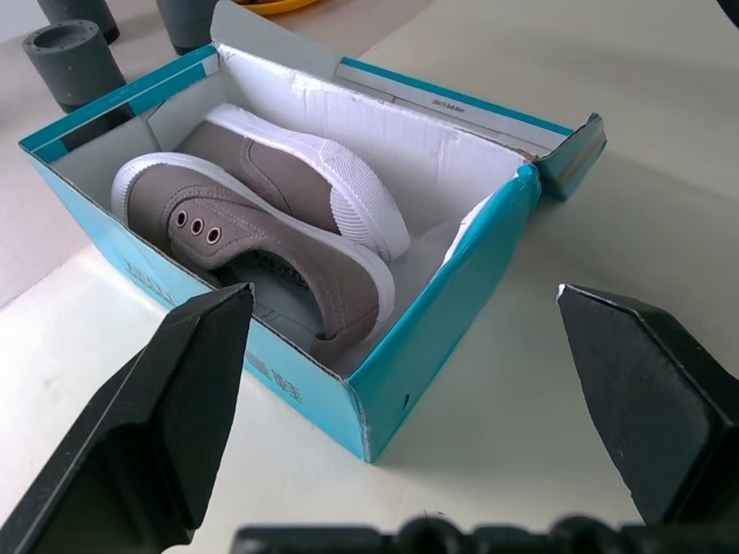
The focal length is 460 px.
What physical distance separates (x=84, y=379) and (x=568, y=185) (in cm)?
25.8

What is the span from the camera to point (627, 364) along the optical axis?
7.6 cm

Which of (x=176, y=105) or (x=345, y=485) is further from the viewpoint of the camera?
(x=176, y=105)

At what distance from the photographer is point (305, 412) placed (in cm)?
17.7

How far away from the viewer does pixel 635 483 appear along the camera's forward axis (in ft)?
0.240

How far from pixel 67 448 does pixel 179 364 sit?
1.7 cm

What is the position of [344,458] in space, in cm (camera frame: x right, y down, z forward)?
(-0.9, 7.0, 17.6)

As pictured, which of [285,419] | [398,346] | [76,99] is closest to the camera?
[398,346]

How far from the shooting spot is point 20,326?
21.9 centimetres

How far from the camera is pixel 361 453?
0.166 m

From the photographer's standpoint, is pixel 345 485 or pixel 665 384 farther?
pixel 345 485

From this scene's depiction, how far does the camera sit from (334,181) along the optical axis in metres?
0.203

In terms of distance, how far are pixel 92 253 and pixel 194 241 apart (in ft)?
0.343

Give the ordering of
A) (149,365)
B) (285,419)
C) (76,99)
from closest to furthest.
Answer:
(149,365) < (285,419) < (76,99)

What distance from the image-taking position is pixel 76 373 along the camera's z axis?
0.202 meters

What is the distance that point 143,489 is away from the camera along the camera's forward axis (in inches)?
2.44

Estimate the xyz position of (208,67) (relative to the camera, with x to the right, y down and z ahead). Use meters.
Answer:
(-0.089, -0.117, 0.250)

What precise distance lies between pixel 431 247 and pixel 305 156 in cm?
7.6

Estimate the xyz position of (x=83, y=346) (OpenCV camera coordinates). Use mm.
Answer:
(-133, 32, 211)

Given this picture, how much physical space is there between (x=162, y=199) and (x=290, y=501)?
0.438ft

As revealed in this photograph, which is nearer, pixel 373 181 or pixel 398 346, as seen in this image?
pixel 398 346

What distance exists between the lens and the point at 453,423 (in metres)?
0.184

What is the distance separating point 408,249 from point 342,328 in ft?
0.261
